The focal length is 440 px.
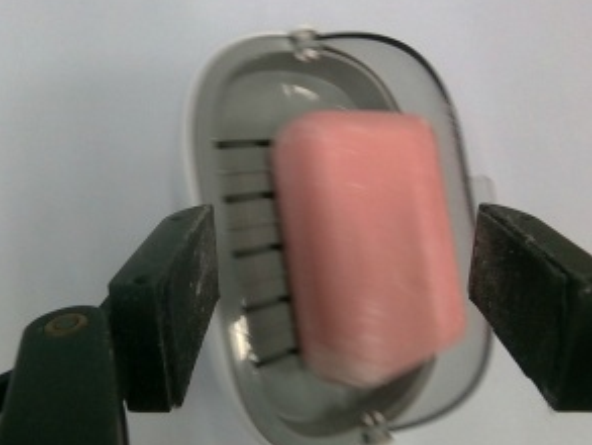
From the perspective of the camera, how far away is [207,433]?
172 mm

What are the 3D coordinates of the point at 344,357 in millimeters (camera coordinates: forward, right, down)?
(119, 13, 36)

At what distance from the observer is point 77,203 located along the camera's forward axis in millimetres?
171

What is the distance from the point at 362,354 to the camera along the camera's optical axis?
11.8 cm

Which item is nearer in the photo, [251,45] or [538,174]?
[251,45]

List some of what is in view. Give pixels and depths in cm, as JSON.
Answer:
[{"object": "grey oval soap dish", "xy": [196, 174], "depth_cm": 10.7}]

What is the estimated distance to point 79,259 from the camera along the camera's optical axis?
170mm

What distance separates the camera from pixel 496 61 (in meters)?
0.19

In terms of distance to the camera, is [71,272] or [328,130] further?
[71,272]

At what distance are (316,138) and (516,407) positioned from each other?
0.488 ft

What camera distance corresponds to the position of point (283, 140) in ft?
0.41

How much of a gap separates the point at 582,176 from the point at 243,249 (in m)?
0.16

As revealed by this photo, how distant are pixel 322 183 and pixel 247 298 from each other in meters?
0.04

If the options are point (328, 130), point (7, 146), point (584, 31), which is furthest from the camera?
point (584, 31)

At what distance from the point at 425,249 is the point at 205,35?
4.89 inches

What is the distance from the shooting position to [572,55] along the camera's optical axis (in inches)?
7.60

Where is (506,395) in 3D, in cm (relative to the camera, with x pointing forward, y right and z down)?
(18.3, 8.9, 7.3)

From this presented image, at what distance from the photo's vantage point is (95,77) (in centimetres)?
17.4
